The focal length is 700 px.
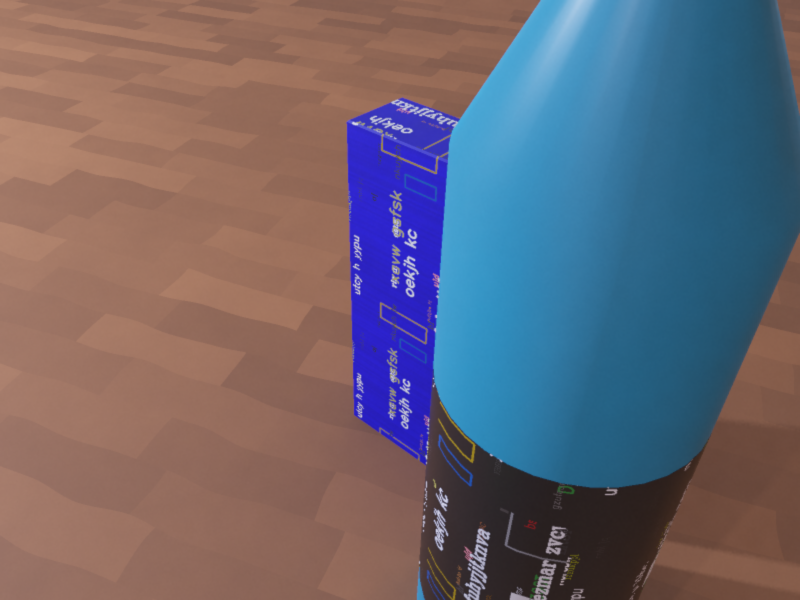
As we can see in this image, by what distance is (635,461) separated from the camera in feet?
0.608

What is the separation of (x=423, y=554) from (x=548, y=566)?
0.072 metres

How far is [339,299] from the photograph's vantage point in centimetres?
50.4

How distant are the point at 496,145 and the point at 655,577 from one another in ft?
0.877

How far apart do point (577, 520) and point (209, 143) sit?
0.591 meters

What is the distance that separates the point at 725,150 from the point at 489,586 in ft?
0.526

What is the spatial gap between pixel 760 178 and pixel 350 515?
0.276 meters

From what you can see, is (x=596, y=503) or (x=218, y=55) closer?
(x=596, y=503)

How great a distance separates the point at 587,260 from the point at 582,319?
0.052 feet

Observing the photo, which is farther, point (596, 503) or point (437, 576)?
point (437, 576)

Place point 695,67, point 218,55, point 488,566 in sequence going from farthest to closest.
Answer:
1. point 218,55
2. point 488,566
3. point 695,67

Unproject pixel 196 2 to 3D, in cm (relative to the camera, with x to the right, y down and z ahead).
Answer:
(-30.9, -45.2, 107.0)

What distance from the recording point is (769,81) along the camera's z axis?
14.3cm

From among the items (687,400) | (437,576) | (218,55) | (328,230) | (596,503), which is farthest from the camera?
(218,55)

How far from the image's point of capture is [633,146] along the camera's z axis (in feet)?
0.462

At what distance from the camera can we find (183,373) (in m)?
0.441

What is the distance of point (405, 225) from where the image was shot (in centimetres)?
30.8

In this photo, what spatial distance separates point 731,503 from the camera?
37.4cm

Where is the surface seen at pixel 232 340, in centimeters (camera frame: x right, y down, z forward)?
(-11.1, 2.7, 46.7)

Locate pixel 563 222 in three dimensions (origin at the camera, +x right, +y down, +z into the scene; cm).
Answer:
(3.4, -1.6, 14.7)

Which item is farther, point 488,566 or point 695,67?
point 488,566

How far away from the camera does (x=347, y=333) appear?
0.475 m

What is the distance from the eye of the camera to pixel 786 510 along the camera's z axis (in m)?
0.371
